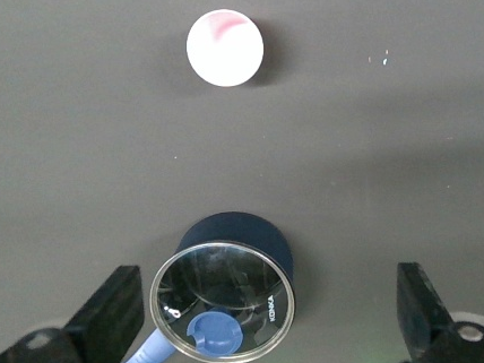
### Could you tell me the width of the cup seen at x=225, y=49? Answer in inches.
The cup seen at x=225, y=49 is approximately 3.1 inches in width.

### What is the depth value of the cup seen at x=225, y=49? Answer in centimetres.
The cup seen at x=225, y=49 sits 45.3 centimetres from the camera.

